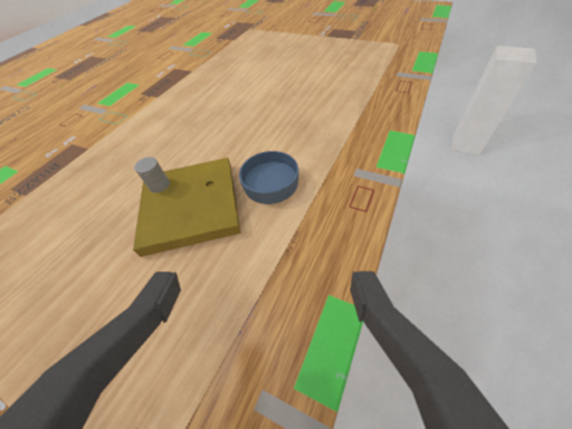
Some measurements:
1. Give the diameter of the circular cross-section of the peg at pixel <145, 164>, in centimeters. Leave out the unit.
2.0
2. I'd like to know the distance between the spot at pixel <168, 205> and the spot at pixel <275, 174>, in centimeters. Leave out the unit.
10.1
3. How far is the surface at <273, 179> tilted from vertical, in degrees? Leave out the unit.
90
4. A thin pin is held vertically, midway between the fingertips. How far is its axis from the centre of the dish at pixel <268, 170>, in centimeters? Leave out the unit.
12.9
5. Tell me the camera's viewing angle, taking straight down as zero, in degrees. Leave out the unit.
37
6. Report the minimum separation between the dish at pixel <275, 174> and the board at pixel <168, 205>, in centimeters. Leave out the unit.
0.8
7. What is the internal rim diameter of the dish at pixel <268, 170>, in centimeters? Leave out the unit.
5.1
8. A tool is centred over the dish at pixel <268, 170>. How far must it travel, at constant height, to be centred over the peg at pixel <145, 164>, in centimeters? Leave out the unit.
10.5
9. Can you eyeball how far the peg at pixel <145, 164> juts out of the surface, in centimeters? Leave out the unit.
2.6
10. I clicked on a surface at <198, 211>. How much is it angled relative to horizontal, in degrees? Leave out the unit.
0
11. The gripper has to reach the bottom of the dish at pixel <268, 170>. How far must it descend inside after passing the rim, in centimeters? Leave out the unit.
1.3
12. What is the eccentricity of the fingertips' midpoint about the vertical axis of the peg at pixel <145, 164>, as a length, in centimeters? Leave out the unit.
16.9
